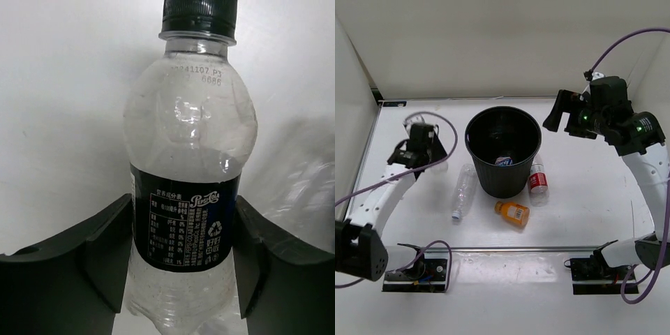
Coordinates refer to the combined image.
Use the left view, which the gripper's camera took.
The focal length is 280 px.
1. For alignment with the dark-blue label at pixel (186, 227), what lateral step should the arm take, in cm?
Looks like 0.3 cm to the right.
